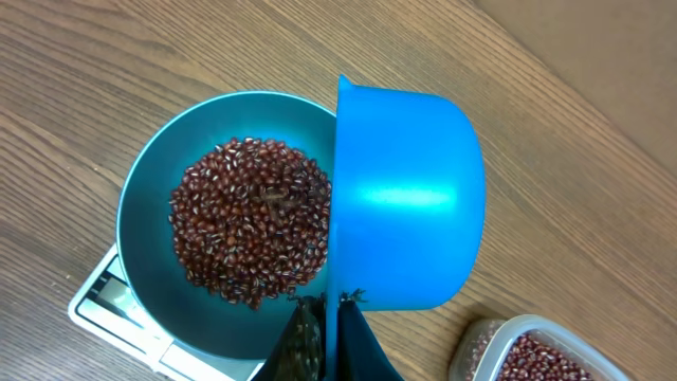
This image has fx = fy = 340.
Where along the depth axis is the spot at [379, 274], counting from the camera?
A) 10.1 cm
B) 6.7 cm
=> A) 10.1 cm
